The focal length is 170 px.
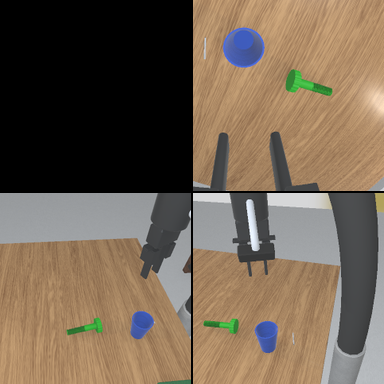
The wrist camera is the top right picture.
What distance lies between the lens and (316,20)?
0.336m

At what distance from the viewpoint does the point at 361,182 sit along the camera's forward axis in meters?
0.784

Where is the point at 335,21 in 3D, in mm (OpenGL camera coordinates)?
(111, 158, -348)

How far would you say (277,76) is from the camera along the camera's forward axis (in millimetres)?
376

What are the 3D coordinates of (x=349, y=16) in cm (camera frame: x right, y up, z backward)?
(14.8, 17.2, -35.0)

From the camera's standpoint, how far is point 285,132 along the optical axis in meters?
0.463

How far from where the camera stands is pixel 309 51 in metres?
0.366

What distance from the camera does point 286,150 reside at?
0.502 m

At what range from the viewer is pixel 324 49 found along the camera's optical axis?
14.69 inches

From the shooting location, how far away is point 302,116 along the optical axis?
1.474 ft

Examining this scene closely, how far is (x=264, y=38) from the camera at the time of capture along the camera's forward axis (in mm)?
329
